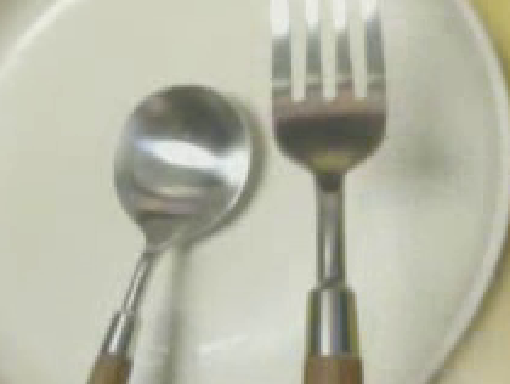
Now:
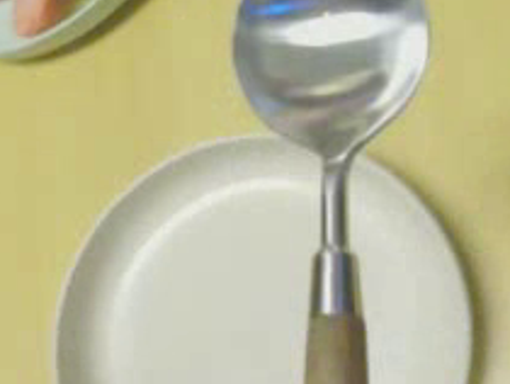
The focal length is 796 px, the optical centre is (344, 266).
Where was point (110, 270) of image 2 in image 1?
out of view
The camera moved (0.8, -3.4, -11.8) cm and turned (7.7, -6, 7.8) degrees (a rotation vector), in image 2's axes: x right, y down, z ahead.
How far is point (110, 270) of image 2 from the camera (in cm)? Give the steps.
Same point in image 1: out of view, so can't triangulate
Depth by eye ≈ 39.7 cm
